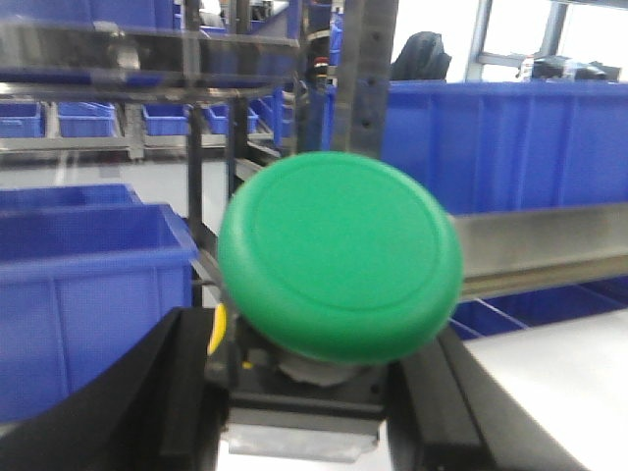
range delta the spot at [77, 322] minus the spot at [368, 177] (centimeters): 43
the spot at [436, 292] observed depth (centimeters): 8
the spot at [523, 343] distance from viewpoint (centimeters): 64
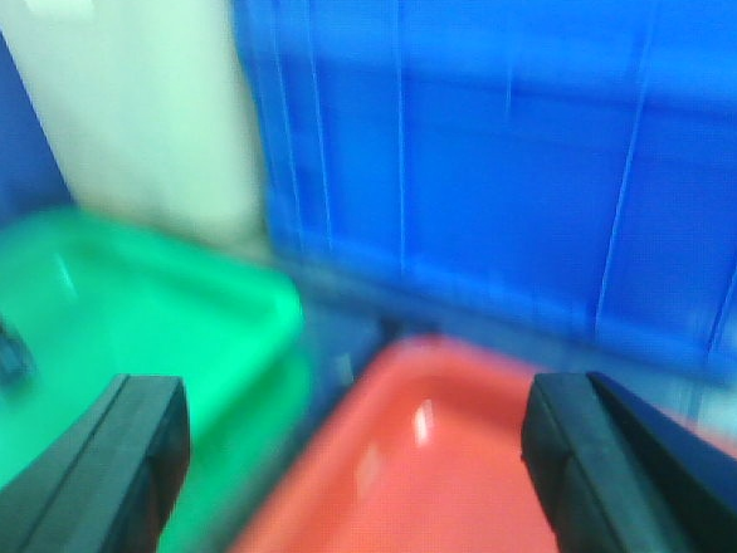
range delta the spot at [389, 302] minus the spot at [428, 74] (centimeters): 9
the spot at [543, 449] observed depth (centimeters): 10
the spot at [481, 169] distance from viewpoint (centimeters): 38
